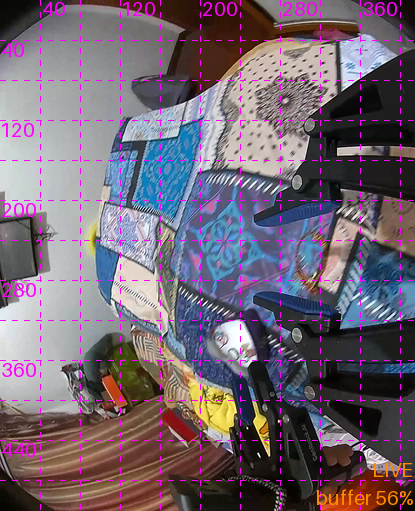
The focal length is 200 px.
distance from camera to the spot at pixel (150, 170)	51.8 centimetres.
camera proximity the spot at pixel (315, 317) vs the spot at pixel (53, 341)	The spot at pixel (315, 317).
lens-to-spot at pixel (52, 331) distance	109.8 centimetres.
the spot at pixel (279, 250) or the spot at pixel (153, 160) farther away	The spot at pixel (153, 160).
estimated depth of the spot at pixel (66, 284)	113.7 centimetres.
